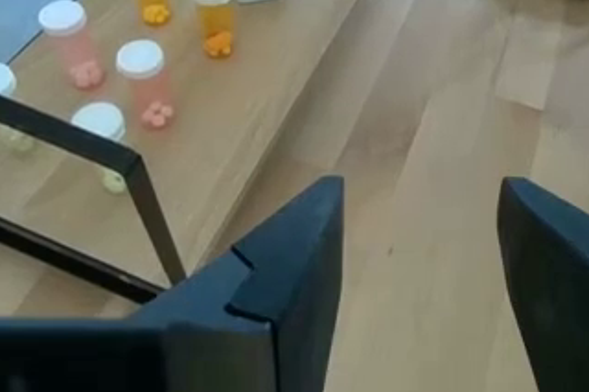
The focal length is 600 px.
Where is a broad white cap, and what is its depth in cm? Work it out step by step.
Location: (98, 113)
Edge pixels: (79, 109), (124, 127)
Apparent size = √((124 − 79)² + (127 − 109)²) = 48 px
Actual size ≈ 2.6 cm
Distance = focal length × actual size ÷ apparent size = 600 × 2.6 ÷ 48 = 32.5 cm
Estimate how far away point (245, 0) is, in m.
0.48
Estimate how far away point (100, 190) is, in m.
0.37
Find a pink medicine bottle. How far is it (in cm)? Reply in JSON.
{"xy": [61, 17], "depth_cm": 37.0}
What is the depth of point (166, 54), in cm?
44.0
